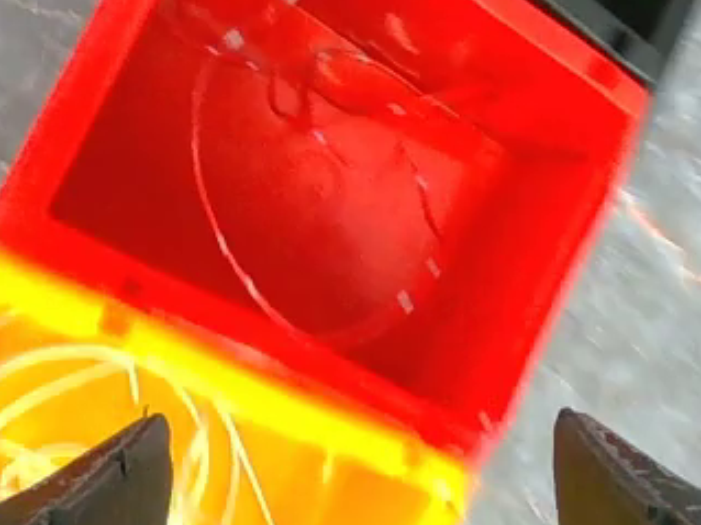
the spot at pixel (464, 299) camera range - 309 millimetres.
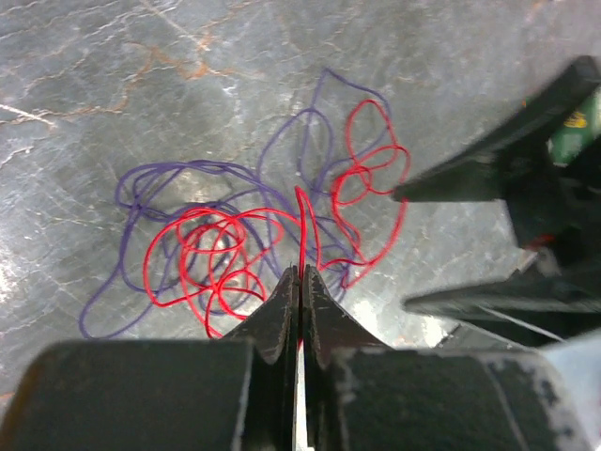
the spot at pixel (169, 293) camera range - 212 millimetres.
